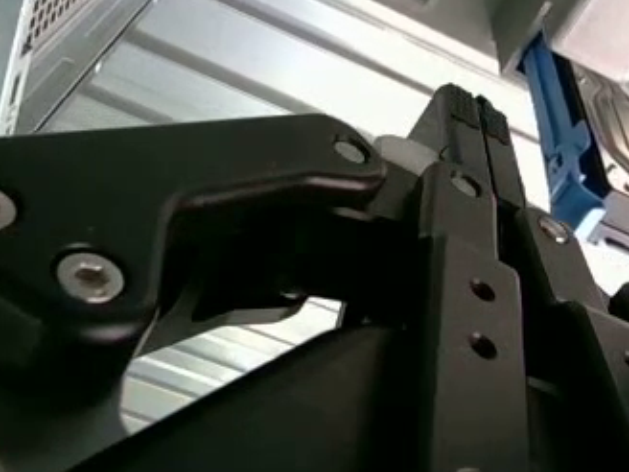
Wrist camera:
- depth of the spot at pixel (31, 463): 7.0cm.
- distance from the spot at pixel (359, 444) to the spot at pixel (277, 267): 3.9cm.
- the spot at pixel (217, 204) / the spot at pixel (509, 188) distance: 6.2cm.
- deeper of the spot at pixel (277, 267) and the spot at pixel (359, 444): The spot at pixel (277, 267).
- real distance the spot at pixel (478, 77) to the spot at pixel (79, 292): 32.1cm.
